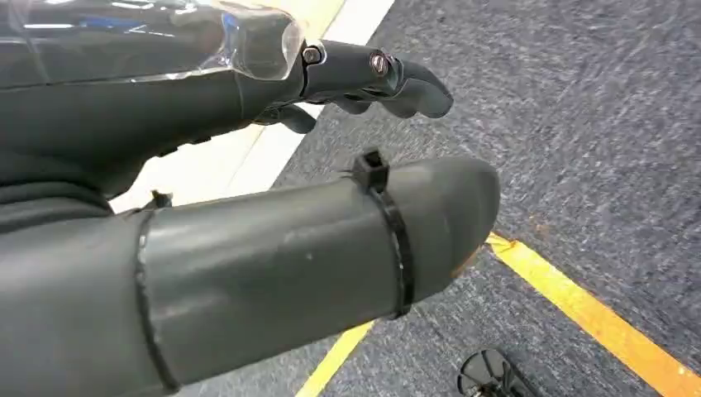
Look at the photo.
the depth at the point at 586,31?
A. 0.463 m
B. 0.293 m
A. 0.463 m
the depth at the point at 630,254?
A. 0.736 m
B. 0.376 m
B. 0.376 m
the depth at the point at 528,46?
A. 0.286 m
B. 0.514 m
B. 0.514 m
